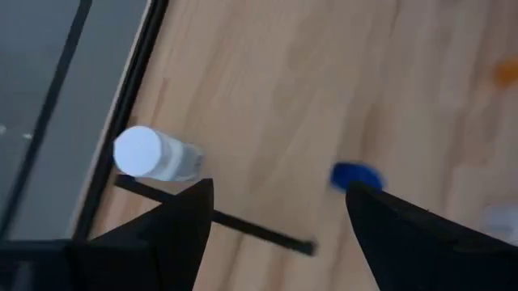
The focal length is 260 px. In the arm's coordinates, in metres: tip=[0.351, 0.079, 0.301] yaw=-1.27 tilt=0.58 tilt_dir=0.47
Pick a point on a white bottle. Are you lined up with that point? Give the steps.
White bottle: pixel (150, 154)
Going straight down, the gripper lands at: (288, 200)
Offset right in the image ≈ -0.103 m
Offset up in the image ≈ 0.033 m
Image right, in the arm's axes = (cos(yaw), sin(yaw)) = (cos(-1.27), sin(-1.27)) = (0.296, -0.955)
Image up, in the arm's axes = (-sin(yaw), cos(yaw)) = (0.955, 0.296)
Move = offset right × image right + offset up × image up = -0.103 × (0.296, -0.955) + 0.033 × (0.955, 0.296) = (0.001, 0.108) m
New position = tip + move = (0.351, 0.079) + (0.001, 0.108) = (0.352, 0.187) m
Length of the move = √(0.001² + 0.108²) = 0.108 m
Lined up (within 0.02 m)? 0.108 ≥ 0.02, so no
